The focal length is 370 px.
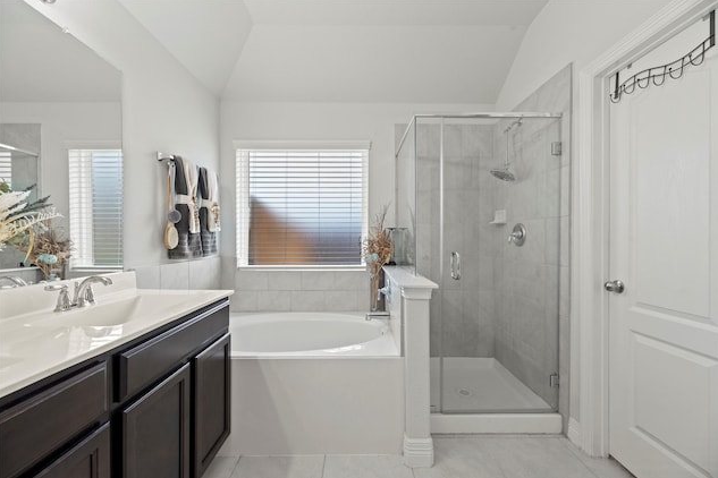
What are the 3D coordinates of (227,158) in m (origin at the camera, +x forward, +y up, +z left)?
(3.16, 0.70, 1.13)

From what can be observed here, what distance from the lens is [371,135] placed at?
3.18m

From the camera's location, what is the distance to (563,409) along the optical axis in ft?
7.10

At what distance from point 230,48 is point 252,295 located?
195cm

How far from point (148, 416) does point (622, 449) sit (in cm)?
215

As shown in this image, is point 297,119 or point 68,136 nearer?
point 68,136

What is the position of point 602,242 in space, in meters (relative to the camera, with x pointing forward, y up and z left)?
(1.90, -0.02, -1.26)

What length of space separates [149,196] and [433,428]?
7.05 ft

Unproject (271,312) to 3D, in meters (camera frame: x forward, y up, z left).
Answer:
(3.15, -0.63, 0.75)

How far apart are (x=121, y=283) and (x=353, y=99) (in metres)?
2.24

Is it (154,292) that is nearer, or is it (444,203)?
(154,292)

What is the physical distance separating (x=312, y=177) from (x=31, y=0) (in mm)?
2064

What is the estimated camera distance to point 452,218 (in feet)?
8.13

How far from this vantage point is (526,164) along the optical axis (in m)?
2.40

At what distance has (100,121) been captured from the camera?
1.71m

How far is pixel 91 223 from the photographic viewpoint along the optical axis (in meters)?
1.65

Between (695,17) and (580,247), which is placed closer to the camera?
(695,17)

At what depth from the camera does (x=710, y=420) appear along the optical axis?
55.3 inches

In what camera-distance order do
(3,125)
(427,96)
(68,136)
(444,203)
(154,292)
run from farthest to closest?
(427,96)
(444,203)
(154,292)
(68,136)
(3,125)

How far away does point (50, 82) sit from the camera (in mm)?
1434

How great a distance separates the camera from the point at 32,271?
1357 millimetres

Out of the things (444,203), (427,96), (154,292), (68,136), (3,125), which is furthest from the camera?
(427,96)

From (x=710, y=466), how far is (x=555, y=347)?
86cm
